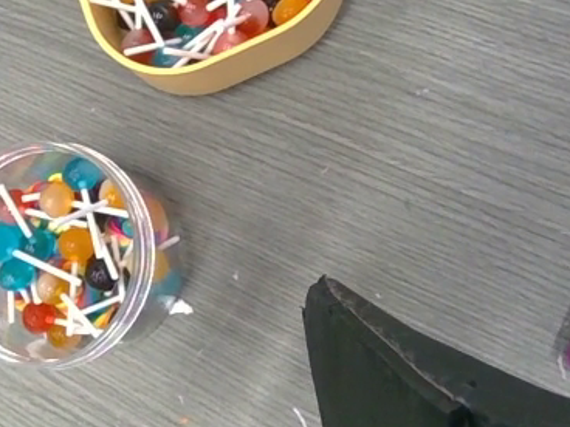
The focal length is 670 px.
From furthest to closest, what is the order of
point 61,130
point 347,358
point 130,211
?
point 61,130 → point 130,211 → point 347,358

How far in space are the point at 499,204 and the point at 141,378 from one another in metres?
0.158

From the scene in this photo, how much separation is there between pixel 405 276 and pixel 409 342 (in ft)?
0.539

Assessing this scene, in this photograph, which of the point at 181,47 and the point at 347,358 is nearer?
the point at 347,358

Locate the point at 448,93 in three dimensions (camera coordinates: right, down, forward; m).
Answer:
(0.062, -0.047, 0.276)

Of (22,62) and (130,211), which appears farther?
(22,62)

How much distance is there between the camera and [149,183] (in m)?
0.287

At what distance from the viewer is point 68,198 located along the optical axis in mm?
253

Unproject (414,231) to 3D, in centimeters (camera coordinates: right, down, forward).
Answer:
(4.8, 0.7, 27.2)

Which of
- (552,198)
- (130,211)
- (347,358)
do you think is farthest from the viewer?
(552,198)

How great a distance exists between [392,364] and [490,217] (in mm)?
181

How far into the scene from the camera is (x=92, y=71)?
11.67 inches

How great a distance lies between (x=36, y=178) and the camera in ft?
0.863

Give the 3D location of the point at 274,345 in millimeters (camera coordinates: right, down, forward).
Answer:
(-5, 53, 273)

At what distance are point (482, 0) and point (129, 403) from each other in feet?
0.709

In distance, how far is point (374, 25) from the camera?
11.10 inches

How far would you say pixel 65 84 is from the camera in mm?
297

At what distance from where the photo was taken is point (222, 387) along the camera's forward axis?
274 mm

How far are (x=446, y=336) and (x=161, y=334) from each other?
112 millimetres

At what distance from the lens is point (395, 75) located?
10.97 inches

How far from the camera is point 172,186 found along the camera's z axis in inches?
11.26

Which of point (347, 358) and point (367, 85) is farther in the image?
point (367, 85)

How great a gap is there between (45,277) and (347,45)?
0.506ft
